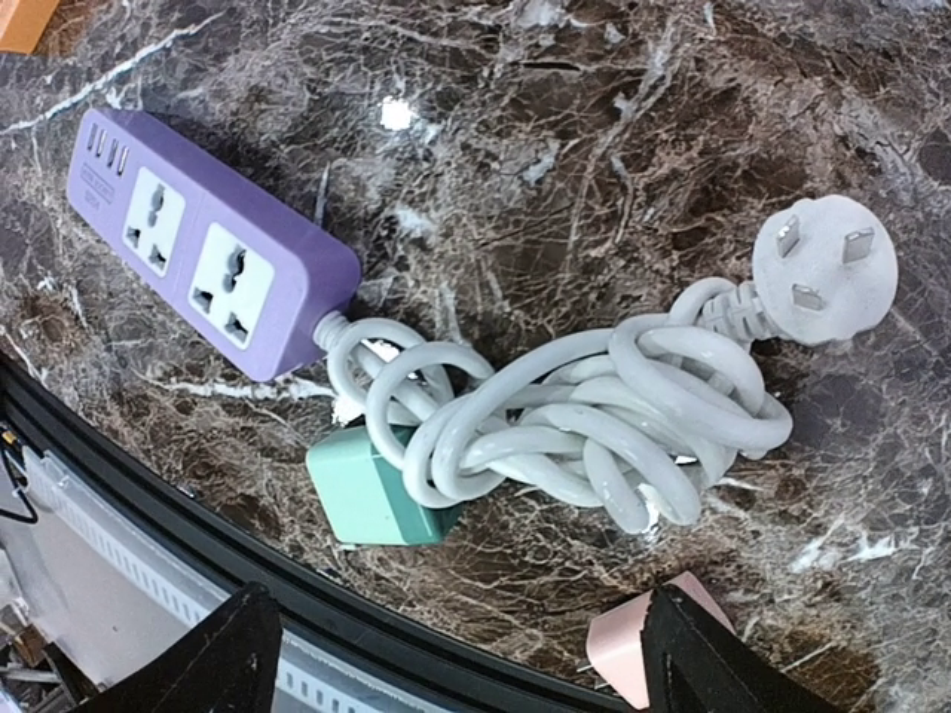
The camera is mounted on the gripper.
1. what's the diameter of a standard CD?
120 mm
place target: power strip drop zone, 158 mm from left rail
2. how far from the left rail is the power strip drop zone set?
158 mm
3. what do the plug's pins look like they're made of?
shiny metal
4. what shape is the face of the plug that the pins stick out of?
roughly round
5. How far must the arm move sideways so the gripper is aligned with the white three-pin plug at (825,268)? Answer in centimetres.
right 7.9
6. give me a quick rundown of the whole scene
A purple power strip with a bundled white cord and a three-pin plug lies on a dark, marbled brown surface. A mint green block-like object sits partly under the cord, and a pink one is near the bottom by the black gripper fingers. A curved black edge runs along the lower left.
